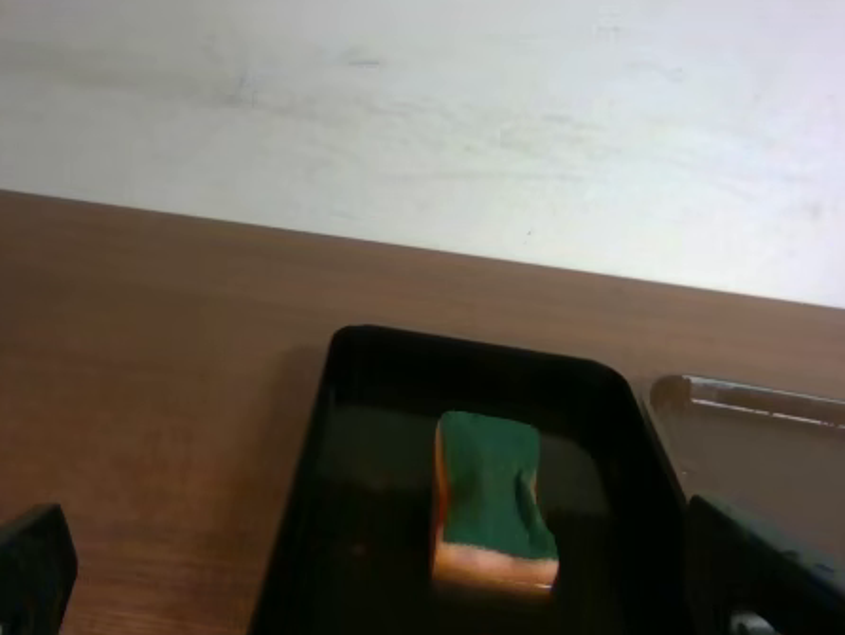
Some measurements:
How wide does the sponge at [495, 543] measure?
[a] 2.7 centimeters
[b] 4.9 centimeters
b
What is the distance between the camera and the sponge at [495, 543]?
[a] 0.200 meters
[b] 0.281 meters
b
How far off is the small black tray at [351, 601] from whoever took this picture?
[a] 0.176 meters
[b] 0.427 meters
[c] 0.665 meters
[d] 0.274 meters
d
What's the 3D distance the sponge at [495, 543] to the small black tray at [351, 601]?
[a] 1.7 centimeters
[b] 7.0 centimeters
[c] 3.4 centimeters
b
